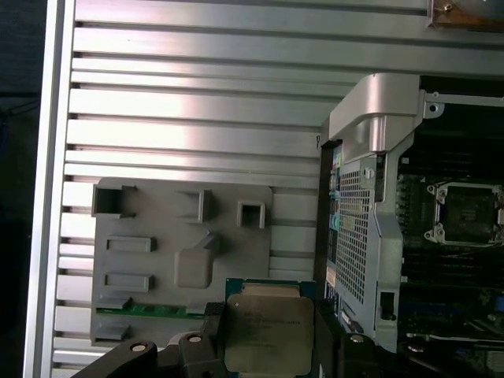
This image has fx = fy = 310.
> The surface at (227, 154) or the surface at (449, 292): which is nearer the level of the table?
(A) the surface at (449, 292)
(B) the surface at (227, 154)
(B)
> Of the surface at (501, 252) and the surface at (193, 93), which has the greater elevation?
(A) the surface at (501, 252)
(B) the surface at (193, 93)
(A)
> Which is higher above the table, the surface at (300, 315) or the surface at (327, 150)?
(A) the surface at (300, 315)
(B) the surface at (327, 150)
(A)
